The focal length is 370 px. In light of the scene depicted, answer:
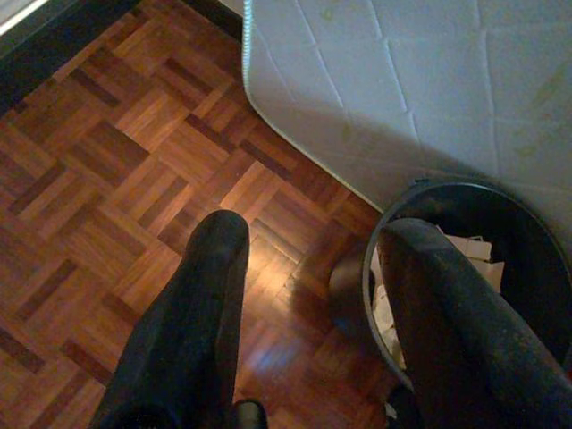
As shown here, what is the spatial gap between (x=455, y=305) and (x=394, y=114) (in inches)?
18.91

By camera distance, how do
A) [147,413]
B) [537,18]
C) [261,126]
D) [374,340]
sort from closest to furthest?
[147,413] < [537,18] < [374,340] < [261,126]

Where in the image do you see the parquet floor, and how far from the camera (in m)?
(107, 178), 0.691 m

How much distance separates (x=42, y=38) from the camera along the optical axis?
2.188 ft

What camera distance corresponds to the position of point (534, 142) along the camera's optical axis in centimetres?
40.8

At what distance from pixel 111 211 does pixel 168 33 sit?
41.3 centimetres

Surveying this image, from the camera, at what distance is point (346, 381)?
2.195 feet

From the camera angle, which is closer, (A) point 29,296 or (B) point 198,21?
(A) point 29,296

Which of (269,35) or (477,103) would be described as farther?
(269,35)

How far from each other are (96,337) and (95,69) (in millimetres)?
527

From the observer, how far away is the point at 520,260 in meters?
0.52

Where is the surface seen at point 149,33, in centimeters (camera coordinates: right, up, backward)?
(-30.2, 39.1, -78.6)

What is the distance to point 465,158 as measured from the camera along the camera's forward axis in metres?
0.49

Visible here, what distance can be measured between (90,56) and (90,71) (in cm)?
3.4

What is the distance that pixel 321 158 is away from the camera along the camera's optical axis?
73.3 cm

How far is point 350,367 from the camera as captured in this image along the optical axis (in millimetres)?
675

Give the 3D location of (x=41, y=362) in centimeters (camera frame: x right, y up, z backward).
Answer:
(-40.9, -24.5, -60.0)

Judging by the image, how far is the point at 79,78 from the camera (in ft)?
2.41
